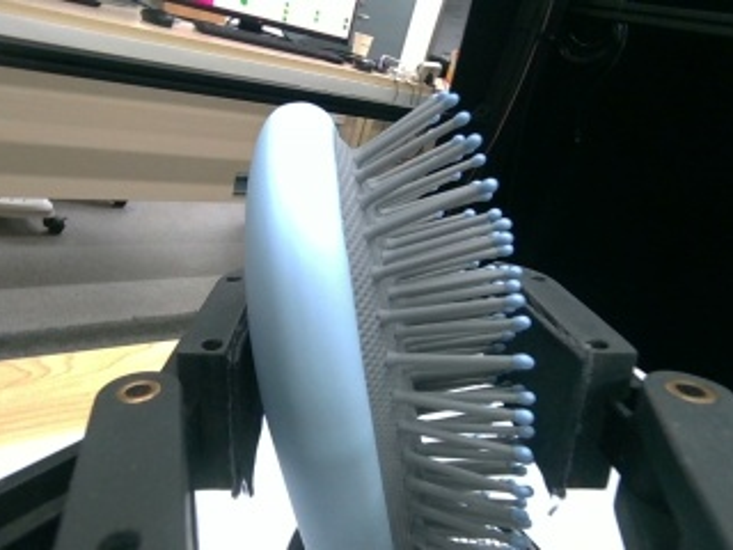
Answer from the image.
In this image, the depth of the spot at pixel (731, 344) is roughly 109 cm.
The camera is separated from the spot at pixel (681, 308) by 117 cm.
In camera coordinates, the spot at pixel (633, 189) has a depth of 125 cm.
The depth offset of the spot at pixel (205, 156) relative to the hairbrush located at (301, 285) is 122 cm.
